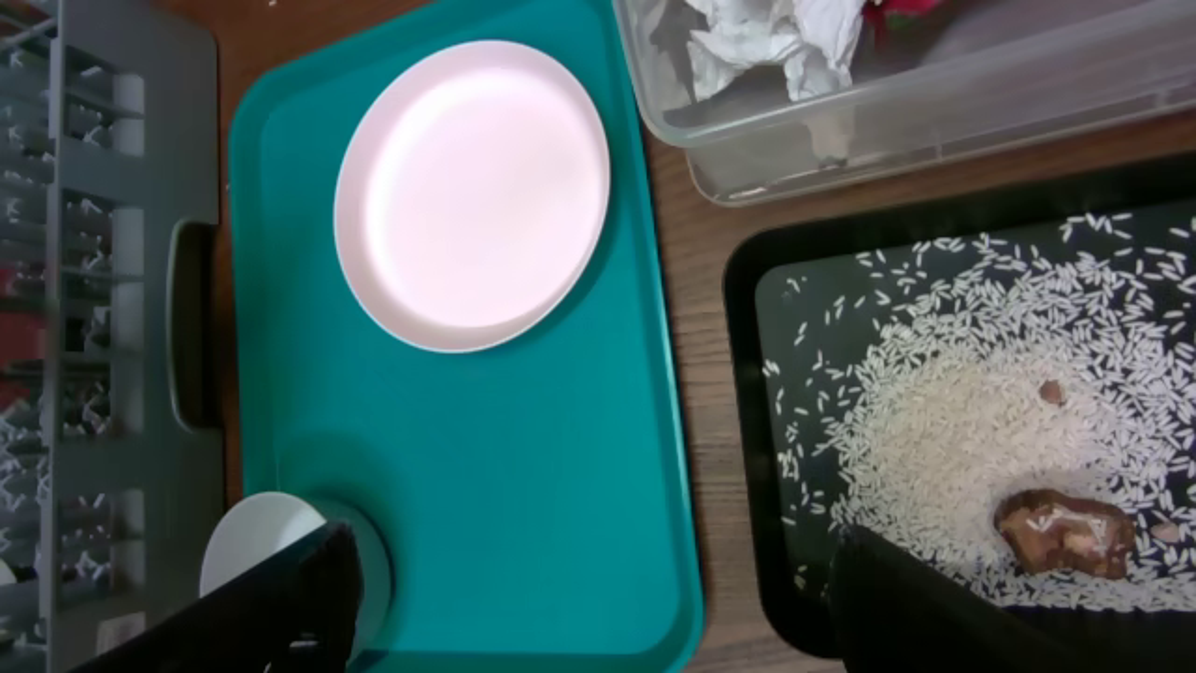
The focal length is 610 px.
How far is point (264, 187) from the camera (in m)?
0.441
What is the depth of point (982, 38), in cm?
28.2
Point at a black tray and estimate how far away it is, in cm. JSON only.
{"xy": [1127, 187], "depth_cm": 25.1}
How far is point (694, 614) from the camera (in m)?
0.298
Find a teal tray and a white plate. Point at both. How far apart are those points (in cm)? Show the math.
Teal tray: at (505, 449), depth ≈ 35.5 cm
White plate: at (475, 169), depth ≈ 37.2 cm
Difference across the image ≈ 17.0 cm
Depth difference = 37.2 - 35.5 = 1.7 cm
Distance = sqrt(difference across the image^2 + depth difference^2) = sqrt(17.0^2 + 1.7^2) = 17.1 cm
